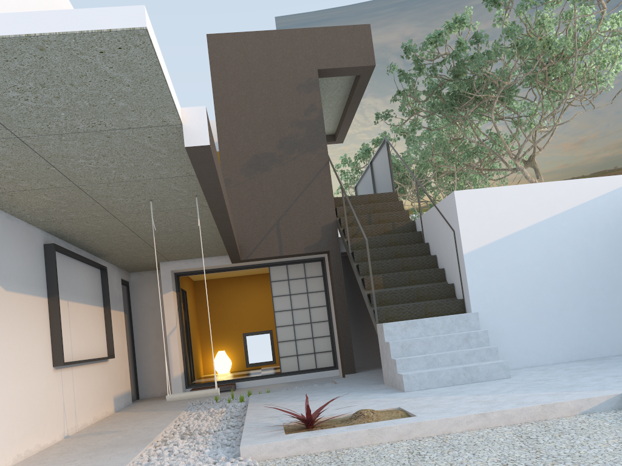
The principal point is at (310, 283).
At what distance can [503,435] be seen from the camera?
3.62 metres

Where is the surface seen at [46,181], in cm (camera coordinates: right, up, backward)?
(-203, 78, -412)

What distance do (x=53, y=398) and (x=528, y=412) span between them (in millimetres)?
4457

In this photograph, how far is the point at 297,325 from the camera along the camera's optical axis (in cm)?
920

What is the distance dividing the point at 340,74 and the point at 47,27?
7479 mm

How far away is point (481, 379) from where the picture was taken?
564cm

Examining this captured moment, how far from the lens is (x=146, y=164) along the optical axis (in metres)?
4.00

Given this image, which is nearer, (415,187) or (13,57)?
(13,57)

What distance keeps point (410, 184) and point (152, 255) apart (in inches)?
377

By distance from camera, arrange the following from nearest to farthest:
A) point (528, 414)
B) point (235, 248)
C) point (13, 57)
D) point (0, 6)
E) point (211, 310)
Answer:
point (13, 57) < point (528, 414) < point (0, 6) < point (235, 248) < point (211, 310)

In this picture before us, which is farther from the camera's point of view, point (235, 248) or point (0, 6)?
point (235, 248)

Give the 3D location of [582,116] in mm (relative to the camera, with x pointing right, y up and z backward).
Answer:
(9588, 5913, -18916)

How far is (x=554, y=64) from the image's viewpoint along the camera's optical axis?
326 inches

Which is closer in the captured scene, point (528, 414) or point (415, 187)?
point (528, 414)

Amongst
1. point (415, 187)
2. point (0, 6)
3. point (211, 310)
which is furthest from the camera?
point (415, 187)

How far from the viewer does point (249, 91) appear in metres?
8.72

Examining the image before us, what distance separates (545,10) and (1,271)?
8.47 meters

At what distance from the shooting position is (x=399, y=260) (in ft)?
24.4

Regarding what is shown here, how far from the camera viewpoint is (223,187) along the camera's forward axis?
472 cm

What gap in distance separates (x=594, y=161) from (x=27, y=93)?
1985 cm

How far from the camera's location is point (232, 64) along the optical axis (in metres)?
8.73

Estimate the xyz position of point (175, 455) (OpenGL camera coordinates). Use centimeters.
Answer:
(-105, -134, -416)

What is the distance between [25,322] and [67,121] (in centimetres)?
257
